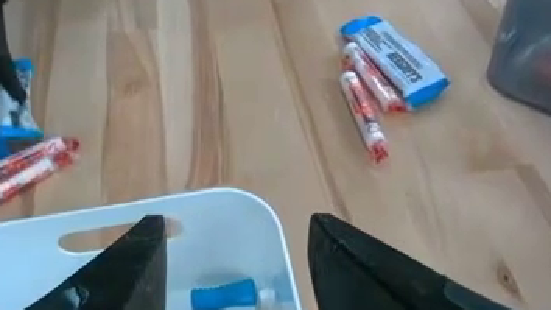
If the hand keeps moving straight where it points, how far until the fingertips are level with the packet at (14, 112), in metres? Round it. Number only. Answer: 0.24
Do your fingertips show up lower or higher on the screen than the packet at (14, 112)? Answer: lower
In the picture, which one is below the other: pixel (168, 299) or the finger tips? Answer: pixel (168, 299)
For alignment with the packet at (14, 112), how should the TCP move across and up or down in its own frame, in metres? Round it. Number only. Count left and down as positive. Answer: [0.14, 0.04]
